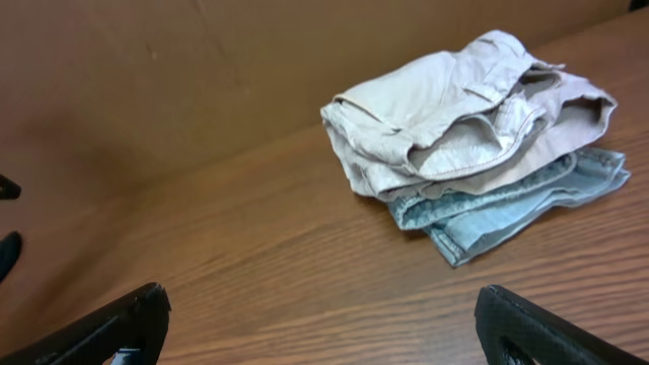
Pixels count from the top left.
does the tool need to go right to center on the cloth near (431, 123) yep
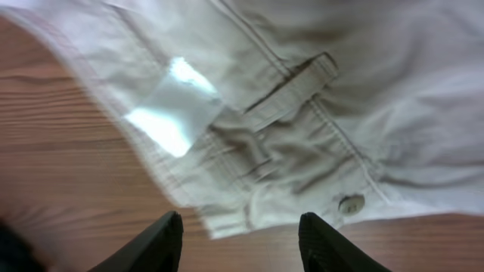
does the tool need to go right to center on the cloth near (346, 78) yep
